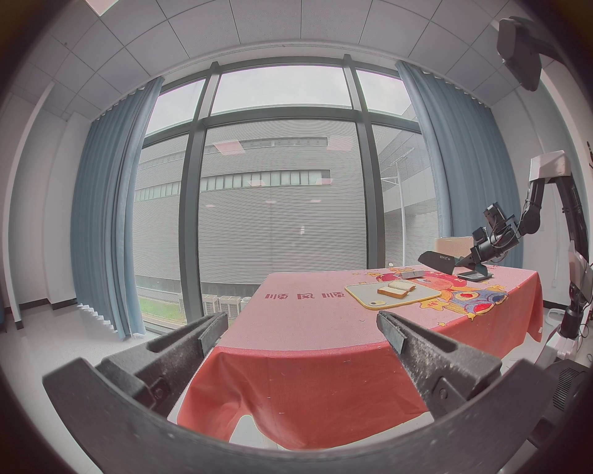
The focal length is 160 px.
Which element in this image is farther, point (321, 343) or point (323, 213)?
point (323, 213)

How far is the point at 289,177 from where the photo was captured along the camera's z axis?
118.6 centimetres

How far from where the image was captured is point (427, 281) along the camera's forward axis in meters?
0.489

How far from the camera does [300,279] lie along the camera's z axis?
0.660 m

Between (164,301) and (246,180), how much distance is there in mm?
1286

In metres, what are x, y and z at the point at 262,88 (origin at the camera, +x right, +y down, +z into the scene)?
(-0.319, -1.390, 1.177)

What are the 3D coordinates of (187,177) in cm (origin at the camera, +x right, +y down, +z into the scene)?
(-81.9, -44.3, 103.9)

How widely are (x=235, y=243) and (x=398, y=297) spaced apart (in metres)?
1.100

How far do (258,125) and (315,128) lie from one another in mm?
473

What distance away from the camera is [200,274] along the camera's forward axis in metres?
1.188

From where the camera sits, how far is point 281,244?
46.71 inches

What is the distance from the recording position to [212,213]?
1187 mm

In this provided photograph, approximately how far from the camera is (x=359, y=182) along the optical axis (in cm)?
119.1

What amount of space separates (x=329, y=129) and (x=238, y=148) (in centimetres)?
76.0

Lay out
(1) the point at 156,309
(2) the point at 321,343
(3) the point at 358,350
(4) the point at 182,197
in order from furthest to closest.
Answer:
(1) the point at 156,309
(4) the point at 182,197
(2) the point at 321,343
(3) the point at 358,350

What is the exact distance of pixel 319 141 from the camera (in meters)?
1.186

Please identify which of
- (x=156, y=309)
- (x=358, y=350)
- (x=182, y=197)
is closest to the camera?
(x=358, y=350)

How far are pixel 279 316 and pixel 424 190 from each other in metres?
1.517

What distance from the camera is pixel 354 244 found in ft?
3.909

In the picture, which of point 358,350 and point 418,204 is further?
point 418,204

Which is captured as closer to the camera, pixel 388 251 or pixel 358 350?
pixel 358 350

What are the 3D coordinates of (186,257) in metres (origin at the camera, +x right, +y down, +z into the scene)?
(-0.814, 0.157, 1.051)

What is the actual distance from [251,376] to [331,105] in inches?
68.58
